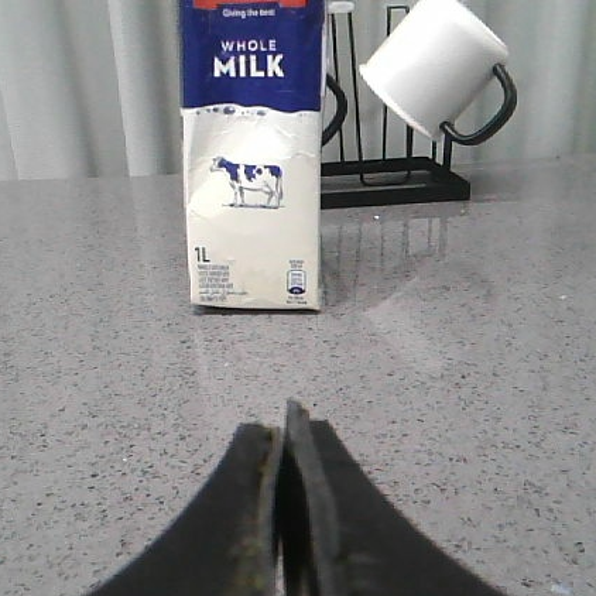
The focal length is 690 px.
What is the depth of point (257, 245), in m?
0.375
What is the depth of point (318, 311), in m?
0.395
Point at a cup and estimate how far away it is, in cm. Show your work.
Pixel: (441, 55)
Edges: (395, 28), (503, 125)
Size in the image = √((503 − 395)² + (125 − 28)²) = 145 px
Physical size ≈ 11.4 cm
Depth = focal length × physical size / size in the image = 690 × 11.4 / 145 = 54.2 cm
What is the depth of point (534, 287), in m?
0.413
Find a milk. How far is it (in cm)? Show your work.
Pixel: (253, 55)
Edges: (184, 154), (319, 154)
Size in the image = 319 − 184 = 135 px
Physical size ≈ 7.0 cm
Depth = focal length × physical size / size in the image = 690 × 7.0 / 135 = 35.8 cm
